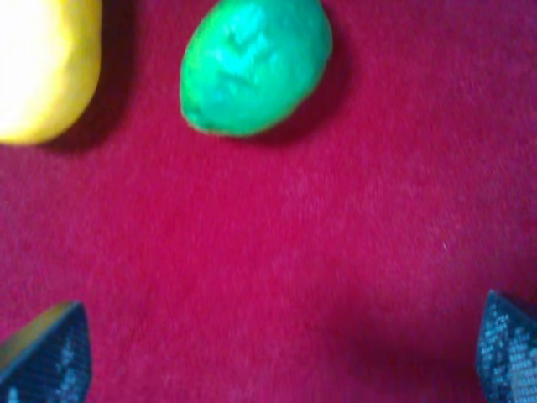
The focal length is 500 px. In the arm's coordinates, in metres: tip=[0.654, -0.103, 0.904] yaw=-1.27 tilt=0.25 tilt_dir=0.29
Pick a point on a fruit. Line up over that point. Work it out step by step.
Fruit: pixel (49, 37)
Where the gripper would land: (273, 214)
Gap right in the picture ≈ -0.102 m
Gap up in the picture ≈ 0.090 m
Picture right, in the arm's axes = (cos(yaw), sin(yaw)) = (cos(-1.27), sin(-1.27)) = (0.296, -0.955)
Picture up, in the arm's axes = (-sin(yaw), cos(yaw)) = (0.955, 0.296)
Move = gap right * picture right + gap up * picture up = -0.102 * (0.296, -0.955) + 0.090 * (0.955, 0.296) = (0.056, 0.124) m
Target = tip + move = (0.654, -0.103) + (0.056, 0.124) = (0.710, 0.021) m
Length of the move = sqrt(0.056^2 + 0.124^2) = 0.136 m
Lined up to begin with (within 0.02 m)? 0.136 >= 0.02, so no
